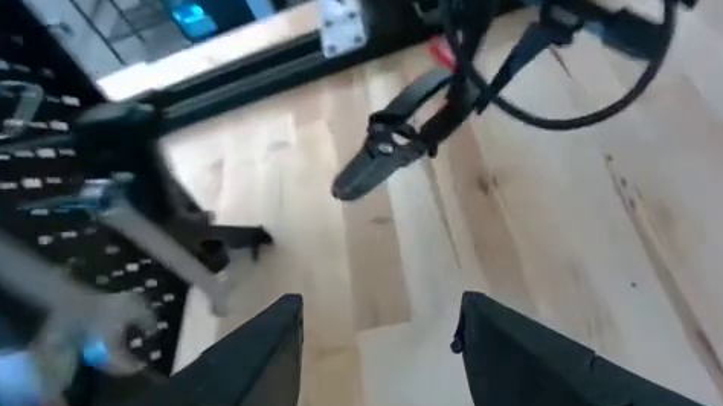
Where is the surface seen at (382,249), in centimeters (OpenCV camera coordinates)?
(1.7, 3.9, 41.5)

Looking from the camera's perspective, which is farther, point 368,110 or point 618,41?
point 368,110

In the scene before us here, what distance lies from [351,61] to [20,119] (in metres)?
0.362

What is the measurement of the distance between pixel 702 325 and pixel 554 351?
0.982 ft

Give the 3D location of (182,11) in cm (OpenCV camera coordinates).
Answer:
(-81.9, -87.1, 226.1)

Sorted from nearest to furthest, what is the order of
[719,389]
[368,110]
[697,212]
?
[719,389] → [697,212] → [368,110]

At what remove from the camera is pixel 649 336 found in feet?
1.027

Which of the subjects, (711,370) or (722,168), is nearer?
(711,370)

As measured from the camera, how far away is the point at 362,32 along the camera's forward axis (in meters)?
0.572

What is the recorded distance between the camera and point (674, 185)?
37.0cm

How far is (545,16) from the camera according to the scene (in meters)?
0.326

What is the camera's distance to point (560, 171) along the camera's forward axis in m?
0.407

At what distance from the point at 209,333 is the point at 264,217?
0.122 meters

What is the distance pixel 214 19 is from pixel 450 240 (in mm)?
2170

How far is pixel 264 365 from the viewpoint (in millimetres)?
69

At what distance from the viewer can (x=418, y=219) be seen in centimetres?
42.3

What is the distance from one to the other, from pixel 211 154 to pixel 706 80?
48.3 centimetres

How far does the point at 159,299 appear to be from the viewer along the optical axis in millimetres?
401

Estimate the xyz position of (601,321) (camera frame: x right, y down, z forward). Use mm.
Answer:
(159, 78, 327)

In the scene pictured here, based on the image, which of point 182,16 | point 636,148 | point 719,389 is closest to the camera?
point 719,389

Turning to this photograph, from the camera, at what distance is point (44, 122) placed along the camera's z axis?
31.0 cm

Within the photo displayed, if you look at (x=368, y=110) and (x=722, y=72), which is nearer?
(x=722, y=72)

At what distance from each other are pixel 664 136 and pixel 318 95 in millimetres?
343
